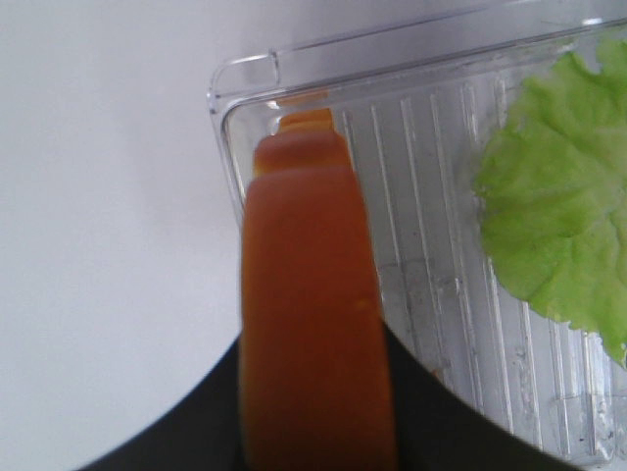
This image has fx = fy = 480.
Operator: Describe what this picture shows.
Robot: An orange gripper finger reaches over a clear, ridged plastic tray that holds a green lettuce leaf, on a pale surface.
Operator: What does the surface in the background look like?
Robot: A plain, pale white surface
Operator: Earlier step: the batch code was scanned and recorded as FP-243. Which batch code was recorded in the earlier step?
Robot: FP-243
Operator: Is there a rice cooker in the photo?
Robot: No, there is no rice cooker in view.
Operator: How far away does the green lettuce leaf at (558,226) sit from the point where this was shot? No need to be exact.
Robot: 7 inches.
